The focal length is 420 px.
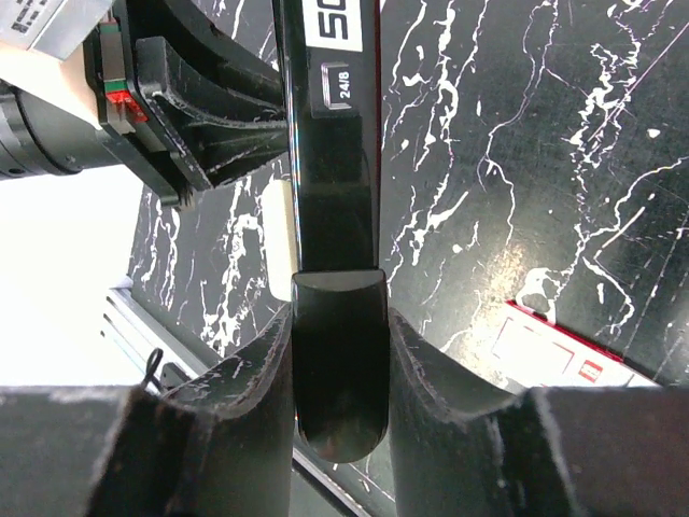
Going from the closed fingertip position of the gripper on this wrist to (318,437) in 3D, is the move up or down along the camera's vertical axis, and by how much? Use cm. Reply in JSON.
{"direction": "down", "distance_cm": 3.3}

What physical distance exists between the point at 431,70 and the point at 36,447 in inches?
12.84

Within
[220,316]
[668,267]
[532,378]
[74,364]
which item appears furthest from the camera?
[74,364]

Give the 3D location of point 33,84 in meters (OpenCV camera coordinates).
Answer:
(-0.100, -0.056, 0.132)

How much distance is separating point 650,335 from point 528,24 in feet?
0.654

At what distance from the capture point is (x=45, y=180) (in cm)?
54.4

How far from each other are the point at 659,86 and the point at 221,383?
0.262 meters

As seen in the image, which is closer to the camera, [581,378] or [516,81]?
[581,378]

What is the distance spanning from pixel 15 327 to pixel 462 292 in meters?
0.625

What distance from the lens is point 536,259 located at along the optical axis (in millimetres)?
258

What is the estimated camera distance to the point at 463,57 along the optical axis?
290mm

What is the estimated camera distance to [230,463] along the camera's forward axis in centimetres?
6.1

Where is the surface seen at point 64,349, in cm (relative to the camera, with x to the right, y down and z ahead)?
(-43.8, 13.3, 64.2)

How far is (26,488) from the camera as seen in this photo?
29mm

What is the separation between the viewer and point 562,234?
0.249m

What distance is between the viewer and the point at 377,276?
124 millimetres

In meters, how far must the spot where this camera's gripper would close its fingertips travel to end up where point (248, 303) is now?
0.303

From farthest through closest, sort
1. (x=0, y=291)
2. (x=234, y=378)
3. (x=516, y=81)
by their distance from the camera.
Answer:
(x=0, y=291)
(x=516, y=81)
(x=234, y=378)

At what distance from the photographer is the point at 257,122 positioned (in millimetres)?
204

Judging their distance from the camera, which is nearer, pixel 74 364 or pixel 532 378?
pixel 532 378

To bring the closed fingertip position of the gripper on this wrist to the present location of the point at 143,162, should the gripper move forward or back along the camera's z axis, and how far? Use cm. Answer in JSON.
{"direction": "forward", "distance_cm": 3.4}

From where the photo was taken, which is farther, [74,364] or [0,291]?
[74,364]

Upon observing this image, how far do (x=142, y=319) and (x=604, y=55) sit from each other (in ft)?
1.910

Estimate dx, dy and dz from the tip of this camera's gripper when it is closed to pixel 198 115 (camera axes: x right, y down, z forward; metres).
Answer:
(-0.060, -0.080, 0.024)

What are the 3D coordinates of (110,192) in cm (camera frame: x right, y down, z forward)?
(-34.4, -10.2, 60.3)

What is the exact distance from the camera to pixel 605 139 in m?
0.235

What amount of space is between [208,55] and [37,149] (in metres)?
0.083
